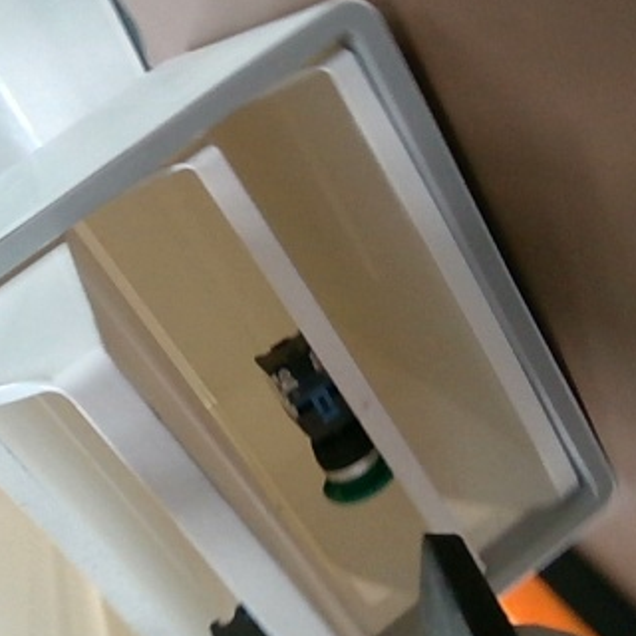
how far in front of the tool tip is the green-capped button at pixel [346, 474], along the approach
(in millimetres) roughly 185 mm
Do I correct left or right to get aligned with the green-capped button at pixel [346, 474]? right
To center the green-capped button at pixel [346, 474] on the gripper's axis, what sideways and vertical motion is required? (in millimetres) 58 mm to the right / 42 mm down
